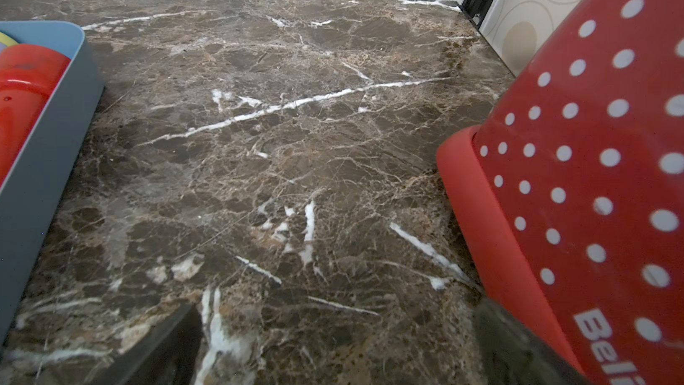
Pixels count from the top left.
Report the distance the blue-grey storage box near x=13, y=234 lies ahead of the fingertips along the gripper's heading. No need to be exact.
0.04 m
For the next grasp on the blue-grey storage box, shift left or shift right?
left
